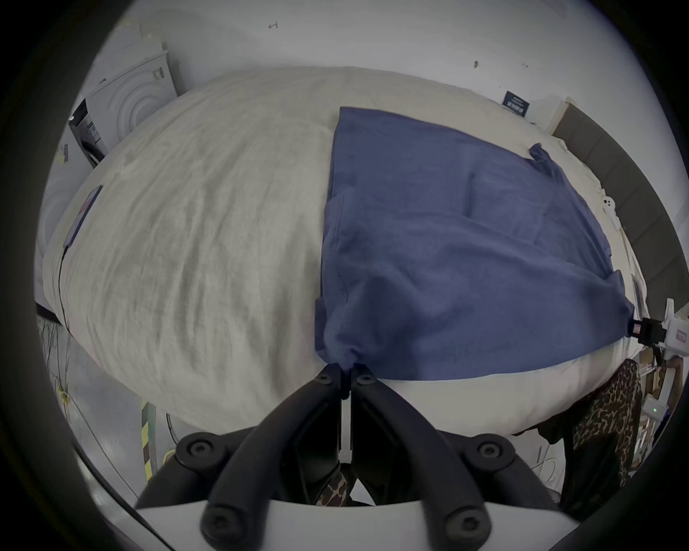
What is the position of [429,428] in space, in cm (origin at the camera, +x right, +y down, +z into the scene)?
(2.9, 5.2, 5.3)

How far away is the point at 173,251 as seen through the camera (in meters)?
0.14

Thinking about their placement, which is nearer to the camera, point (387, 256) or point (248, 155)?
point (387, 256)

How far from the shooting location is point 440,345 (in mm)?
134

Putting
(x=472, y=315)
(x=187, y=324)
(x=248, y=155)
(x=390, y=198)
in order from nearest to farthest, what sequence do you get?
(x=187, y=324) → (x=472, y=315) → (x=390, y=198) → (x=248, y=155)

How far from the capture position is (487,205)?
0.19 m

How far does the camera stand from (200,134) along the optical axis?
240 mm

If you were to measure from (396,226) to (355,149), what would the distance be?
120mm

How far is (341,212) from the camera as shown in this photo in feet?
0.54

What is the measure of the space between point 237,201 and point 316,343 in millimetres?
150

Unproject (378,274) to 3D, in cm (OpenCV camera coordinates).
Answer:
(2.4, -0.1, 14.3)

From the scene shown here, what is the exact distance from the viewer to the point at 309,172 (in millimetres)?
192

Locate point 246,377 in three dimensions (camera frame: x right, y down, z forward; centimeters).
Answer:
(-6.4, 6.6, 11.3)

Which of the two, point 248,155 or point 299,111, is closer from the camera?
point 248,155

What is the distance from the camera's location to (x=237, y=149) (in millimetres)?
212

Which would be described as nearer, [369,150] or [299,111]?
[369,150]

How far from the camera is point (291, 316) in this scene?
0.13 meters

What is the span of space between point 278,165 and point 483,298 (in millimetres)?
241

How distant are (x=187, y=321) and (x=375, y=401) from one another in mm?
141

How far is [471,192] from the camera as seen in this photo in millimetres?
195

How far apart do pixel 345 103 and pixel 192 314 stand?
1.278 feet

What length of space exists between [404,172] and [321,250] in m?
0.13

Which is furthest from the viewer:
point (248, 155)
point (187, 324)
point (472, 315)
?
point (248, 155)
